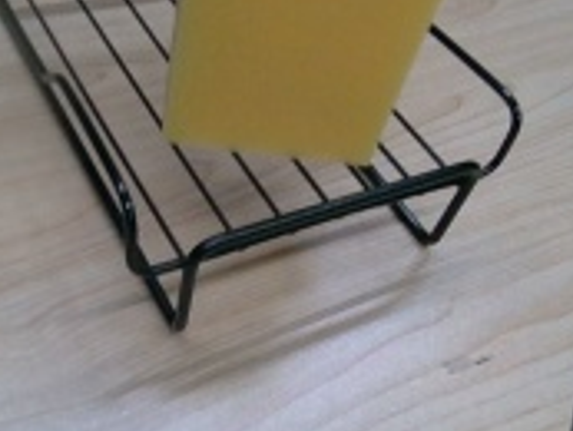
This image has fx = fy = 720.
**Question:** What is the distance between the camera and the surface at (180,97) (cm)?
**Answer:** 22 cm.

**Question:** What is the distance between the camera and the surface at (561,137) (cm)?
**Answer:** 35 cm.

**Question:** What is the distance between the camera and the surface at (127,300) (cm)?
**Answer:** 23 cm.

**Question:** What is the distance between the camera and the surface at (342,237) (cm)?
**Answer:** 27 cm.

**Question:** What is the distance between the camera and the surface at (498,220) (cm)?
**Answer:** 30 cm.

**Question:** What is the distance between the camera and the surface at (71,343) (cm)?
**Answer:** 21 cm.

